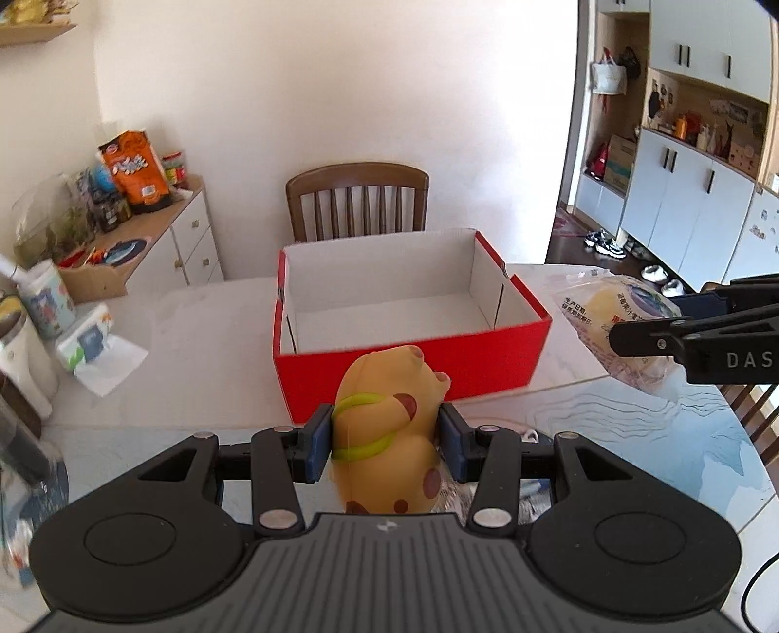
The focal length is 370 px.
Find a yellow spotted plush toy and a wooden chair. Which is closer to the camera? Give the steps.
Yellow spotted plush toy: pixel (389, 414), depth: about 12.2 cm
Wooden chair: pixel (360, 176), depth: about 109.1 cm
Compare the depths: 12.2 < 109.1
Closer to the camera: yellow spotted plush toy
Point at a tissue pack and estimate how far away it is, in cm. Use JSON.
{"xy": [85, 341], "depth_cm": 39.9}
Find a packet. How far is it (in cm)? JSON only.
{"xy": [596, 314], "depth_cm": 18.0}
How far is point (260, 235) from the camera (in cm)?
119.6
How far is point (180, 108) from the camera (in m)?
0.86
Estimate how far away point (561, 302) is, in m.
0.20
